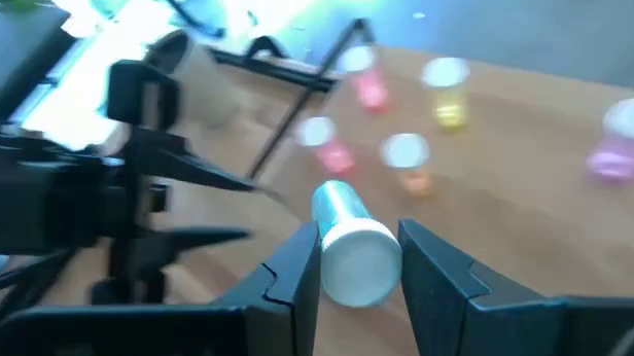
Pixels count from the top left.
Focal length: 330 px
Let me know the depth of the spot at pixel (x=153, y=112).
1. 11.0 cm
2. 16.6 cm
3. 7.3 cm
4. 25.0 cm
4
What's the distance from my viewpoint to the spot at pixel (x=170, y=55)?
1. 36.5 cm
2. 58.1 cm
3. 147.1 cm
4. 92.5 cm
2
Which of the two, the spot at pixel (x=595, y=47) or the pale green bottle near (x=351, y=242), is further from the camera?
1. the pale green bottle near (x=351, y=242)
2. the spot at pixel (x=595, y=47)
2
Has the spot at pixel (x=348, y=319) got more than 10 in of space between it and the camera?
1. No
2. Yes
2
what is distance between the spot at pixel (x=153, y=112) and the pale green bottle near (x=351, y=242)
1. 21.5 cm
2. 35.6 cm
1
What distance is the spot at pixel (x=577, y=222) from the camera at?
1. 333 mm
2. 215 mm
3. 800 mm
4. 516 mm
2
